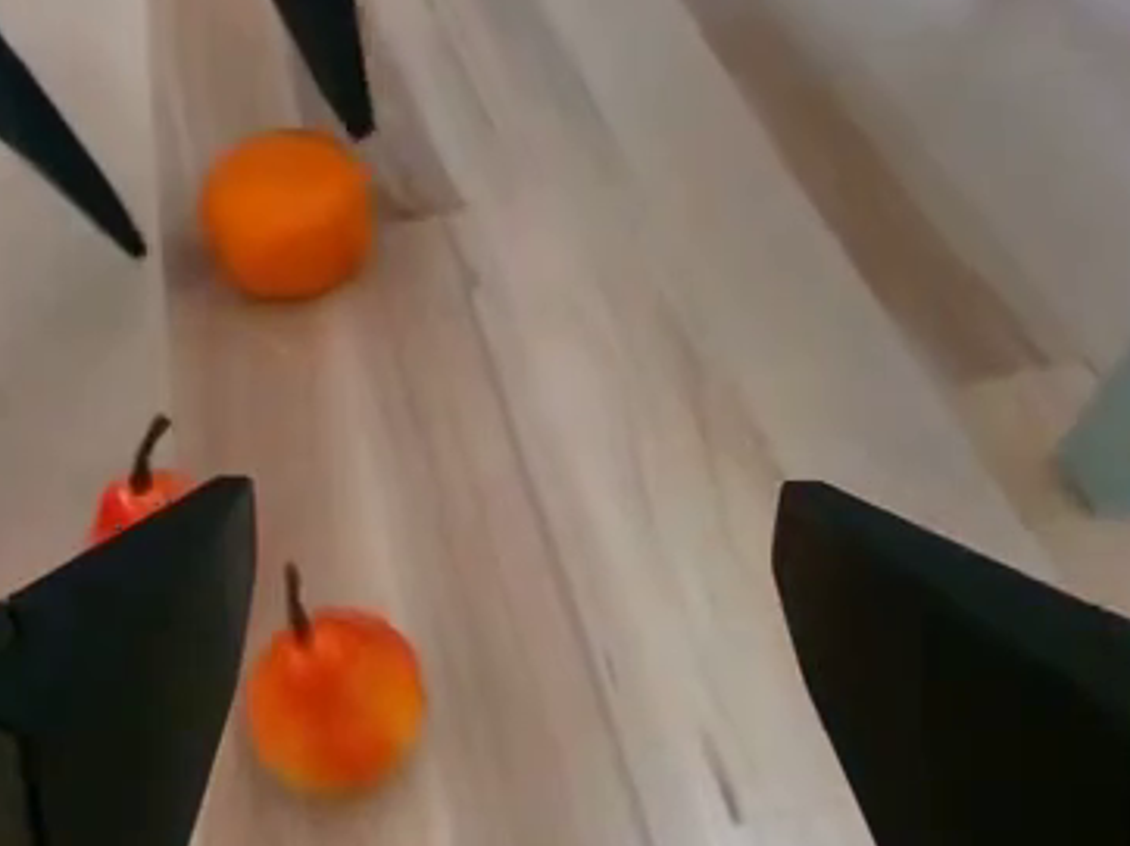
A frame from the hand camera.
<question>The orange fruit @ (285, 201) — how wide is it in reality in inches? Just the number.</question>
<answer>1.6</answer>
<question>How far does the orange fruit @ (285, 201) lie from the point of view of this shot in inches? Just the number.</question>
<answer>9.5</answer>
